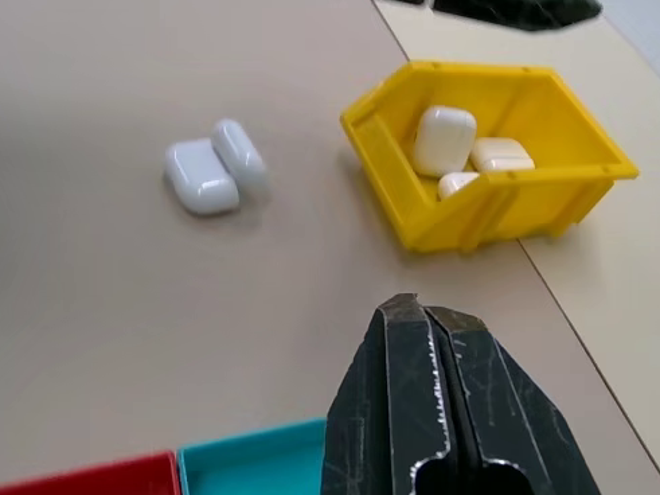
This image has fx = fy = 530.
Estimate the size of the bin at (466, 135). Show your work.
True span ≈ 15.0 cm
Opposite edges: (412, 62), (540, 235)
Span in the image = √((540 − 412)² + (235 − 62)²) = 215 px
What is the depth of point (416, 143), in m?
0.376
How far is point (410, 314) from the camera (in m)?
0.079
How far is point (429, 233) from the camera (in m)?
0.322
